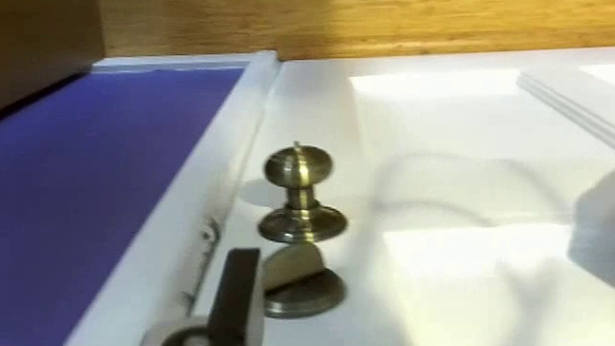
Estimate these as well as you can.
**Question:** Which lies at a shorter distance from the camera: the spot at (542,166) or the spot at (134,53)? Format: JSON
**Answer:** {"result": "spot at (542,166)"}

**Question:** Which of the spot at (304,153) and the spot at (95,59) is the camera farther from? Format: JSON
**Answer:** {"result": "spot at (95,59)"}

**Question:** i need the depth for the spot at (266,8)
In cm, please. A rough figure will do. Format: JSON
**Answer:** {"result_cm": 138}

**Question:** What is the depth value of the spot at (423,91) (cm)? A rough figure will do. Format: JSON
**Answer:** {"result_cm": 115}

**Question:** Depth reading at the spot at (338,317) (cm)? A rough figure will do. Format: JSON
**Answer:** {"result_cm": 40}

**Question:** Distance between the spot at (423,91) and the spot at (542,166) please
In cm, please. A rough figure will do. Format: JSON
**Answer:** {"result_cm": 51}

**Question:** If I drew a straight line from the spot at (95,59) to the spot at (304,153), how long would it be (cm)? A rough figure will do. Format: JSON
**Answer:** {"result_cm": 95}

